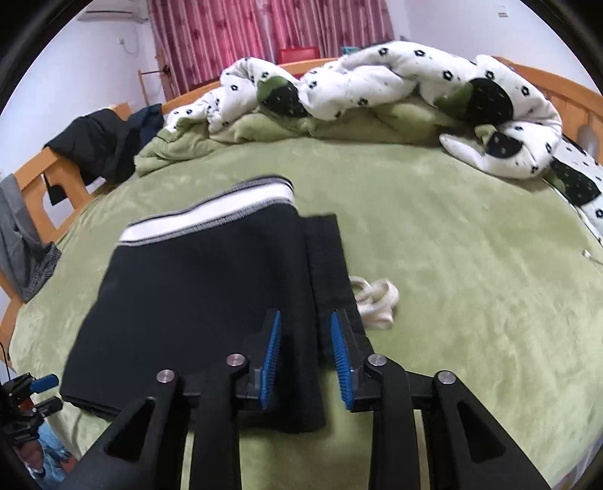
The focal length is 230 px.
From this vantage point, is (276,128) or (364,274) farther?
(276,128)

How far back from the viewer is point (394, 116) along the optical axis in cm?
46.6

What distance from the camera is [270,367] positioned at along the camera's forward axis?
7.8cm

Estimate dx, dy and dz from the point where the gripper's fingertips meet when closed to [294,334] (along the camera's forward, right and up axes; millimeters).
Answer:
(16, -9, -14)

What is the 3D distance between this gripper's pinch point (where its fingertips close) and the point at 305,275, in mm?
52

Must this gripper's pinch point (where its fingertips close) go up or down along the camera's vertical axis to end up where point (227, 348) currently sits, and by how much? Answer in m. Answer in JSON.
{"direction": "down", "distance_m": 0.026}

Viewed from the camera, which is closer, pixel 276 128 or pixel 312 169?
pixel 312 169

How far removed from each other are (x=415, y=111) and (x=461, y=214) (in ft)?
1.078

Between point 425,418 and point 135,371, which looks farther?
point 135,371

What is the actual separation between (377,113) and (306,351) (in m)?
0.590

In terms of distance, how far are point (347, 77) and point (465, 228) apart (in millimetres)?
441

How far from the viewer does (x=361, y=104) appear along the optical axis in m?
0.453

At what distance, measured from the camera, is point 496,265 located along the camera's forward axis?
0.207m

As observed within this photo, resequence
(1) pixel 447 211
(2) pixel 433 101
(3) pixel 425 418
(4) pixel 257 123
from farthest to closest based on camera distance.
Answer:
(4) pixel 257 123 > (2) pixel 433 101 > (1) pixel 447 211 > (3) pixel 425 418

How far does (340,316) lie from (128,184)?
104.4cm

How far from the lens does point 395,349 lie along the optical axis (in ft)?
0.561

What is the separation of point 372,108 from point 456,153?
0.238 m

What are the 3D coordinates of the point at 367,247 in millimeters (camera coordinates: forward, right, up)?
(263, 72, 12)

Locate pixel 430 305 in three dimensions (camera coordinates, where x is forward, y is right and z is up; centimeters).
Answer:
(19.3, 11.8, -4.6)

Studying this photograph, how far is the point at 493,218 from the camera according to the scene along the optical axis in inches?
10.49

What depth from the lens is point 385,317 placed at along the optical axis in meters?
0.179

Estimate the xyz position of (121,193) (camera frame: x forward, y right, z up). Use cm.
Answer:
(68.6, -73.7, 25.7)

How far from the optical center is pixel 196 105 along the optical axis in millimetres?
609

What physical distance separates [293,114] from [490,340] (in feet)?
2.237

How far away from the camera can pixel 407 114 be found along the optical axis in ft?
1.455

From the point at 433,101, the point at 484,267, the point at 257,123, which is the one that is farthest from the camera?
the point at 257,123

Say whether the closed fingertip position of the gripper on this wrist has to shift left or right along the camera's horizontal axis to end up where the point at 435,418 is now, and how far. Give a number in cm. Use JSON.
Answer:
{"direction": "right", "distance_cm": 4.1}
